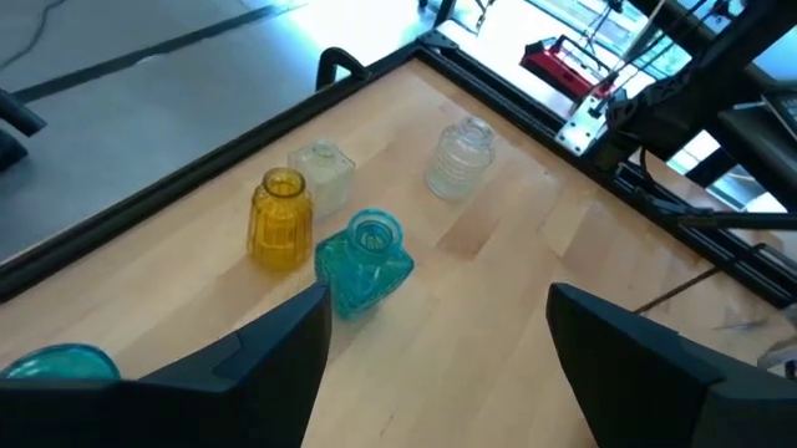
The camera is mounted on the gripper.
Prompt: Which 3D move takes the teal vase at <364, 261> to the amber vase at <280, 218>, stated as camera left/right, up/down and forward/back distances?
a) 0.077 m to the right, 0.037 m up and 0.024 m forward
b) 0.077 m to the left, 0.037 m down and 0.024 m forward
c) 0.077 m to the right, 0.037 m down and 0.024 m forward
d) 0.077 m to the left, 0.037 m up and 0.024 m forward
Response: d

Prompt: Is the amber vase at <280, 218> narrow enough for the robot's fingers, which open to 0.03 m?
a) Yes
b) No
Response: b

